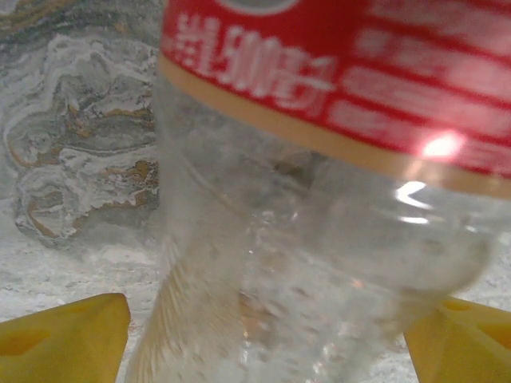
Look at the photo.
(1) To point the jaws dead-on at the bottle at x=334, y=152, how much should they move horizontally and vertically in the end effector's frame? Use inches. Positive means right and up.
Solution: [+0.8, +1.7]
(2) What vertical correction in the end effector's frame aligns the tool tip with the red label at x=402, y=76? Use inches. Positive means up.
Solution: +2.5
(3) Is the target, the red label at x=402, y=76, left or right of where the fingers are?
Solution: right
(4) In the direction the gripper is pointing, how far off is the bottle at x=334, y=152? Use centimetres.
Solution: 1.7
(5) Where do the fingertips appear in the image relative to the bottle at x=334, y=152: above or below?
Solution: below
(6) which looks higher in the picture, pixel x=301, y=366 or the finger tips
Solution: the finger tips
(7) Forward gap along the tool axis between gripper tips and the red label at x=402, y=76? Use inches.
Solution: 0.6
